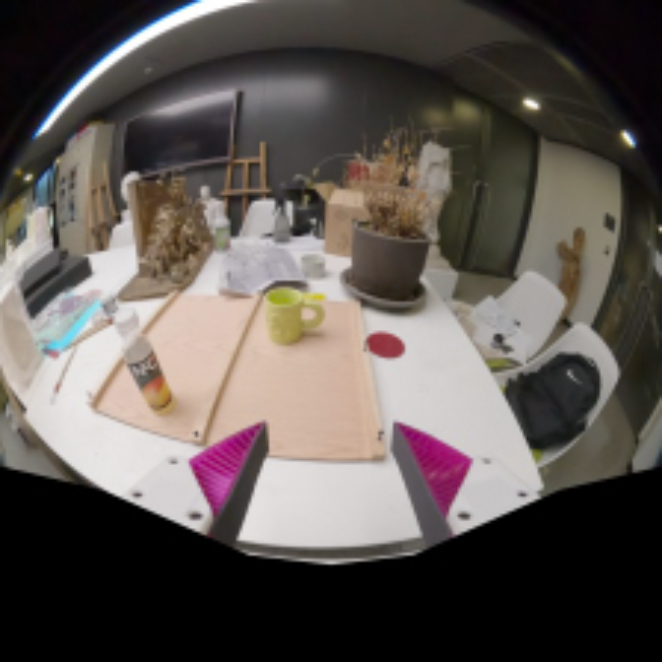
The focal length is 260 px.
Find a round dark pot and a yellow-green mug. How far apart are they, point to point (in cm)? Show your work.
Round dark pot: pixel (385, 267), depth ≈ 65.5 cm
Yellow-green mug: pixel (282, 314), depth ≈ 50.7 cm
Gap in the image plane ≈ 27.4 cm
Depth gap = 65.5 − 50.7 = 14.8 cm
Straight-line distance = √(gap in the image plane² + depth gap²) = √(27.4² + 14.8²) = 31.1 cm
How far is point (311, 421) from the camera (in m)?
0.400
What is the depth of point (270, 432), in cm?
37.3
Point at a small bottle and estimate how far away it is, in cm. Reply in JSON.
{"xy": [140, 353], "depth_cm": 30.0}
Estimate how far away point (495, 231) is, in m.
3.011
